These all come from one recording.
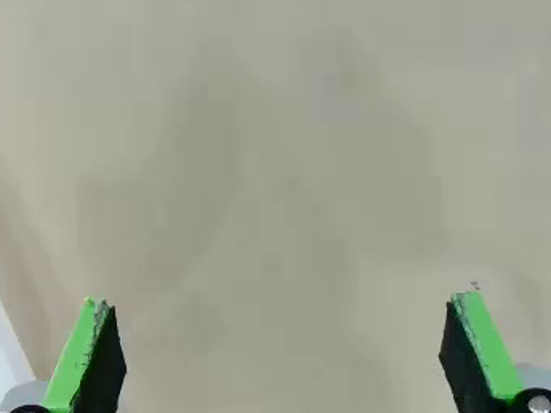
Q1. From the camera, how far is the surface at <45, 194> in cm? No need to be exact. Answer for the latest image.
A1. 26 cm

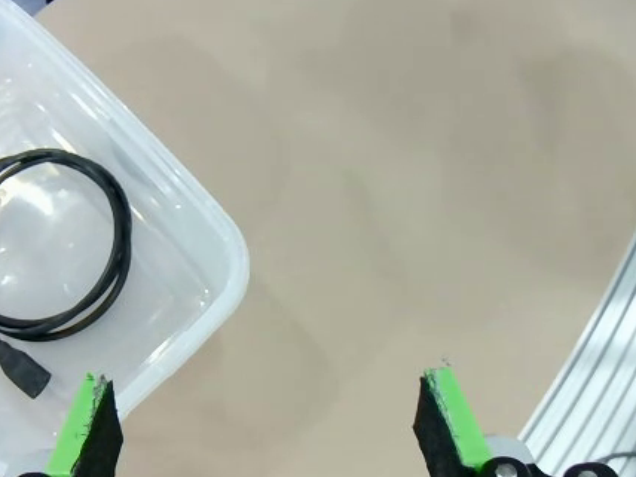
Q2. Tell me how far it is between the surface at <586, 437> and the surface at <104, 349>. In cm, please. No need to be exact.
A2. 54 cm

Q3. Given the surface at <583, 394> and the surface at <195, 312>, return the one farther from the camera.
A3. The surface at <583, 394>

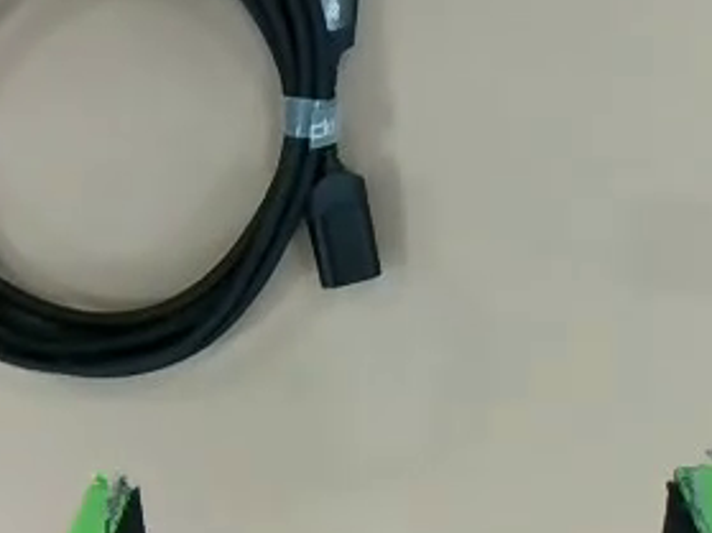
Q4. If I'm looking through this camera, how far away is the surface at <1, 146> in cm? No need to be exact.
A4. 28 cm

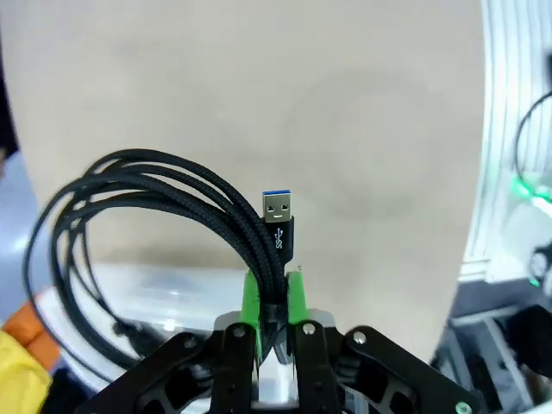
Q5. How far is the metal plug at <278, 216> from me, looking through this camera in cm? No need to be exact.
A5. 14 cm

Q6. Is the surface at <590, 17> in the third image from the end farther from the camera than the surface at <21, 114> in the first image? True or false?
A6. True

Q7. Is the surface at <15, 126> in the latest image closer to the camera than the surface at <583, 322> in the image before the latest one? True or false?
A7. False

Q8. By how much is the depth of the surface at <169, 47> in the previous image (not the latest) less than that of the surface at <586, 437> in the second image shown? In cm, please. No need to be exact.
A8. 30 cm

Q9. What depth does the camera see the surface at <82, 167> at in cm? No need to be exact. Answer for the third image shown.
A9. 27 cm

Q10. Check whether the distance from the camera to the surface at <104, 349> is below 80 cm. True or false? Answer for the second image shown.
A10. True

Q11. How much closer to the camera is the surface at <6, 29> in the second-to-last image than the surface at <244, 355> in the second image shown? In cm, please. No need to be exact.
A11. 12 cm

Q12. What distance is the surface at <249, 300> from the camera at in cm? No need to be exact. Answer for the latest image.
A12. 13 cm

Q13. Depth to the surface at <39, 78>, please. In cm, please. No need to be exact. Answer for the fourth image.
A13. 29 cm

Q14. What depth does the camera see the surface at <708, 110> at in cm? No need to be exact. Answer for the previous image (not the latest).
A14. 26 cm

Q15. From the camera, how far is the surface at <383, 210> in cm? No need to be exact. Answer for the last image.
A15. 34 cm

